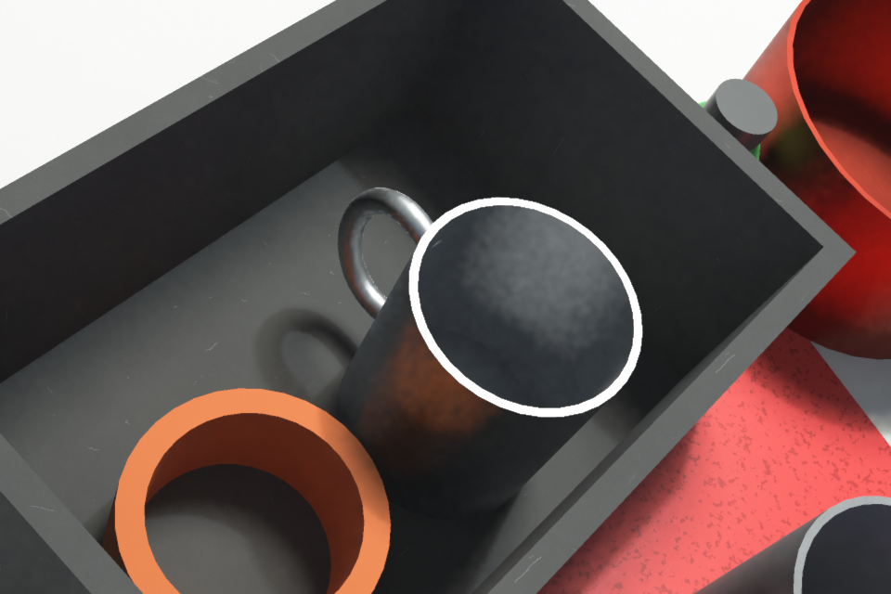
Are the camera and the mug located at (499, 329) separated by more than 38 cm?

Yep.

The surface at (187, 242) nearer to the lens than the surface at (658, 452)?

Nope.

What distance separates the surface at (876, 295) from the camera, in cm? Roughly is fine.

59 cm.

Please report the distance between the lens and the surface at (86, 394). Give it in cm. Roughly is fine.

49 cm.

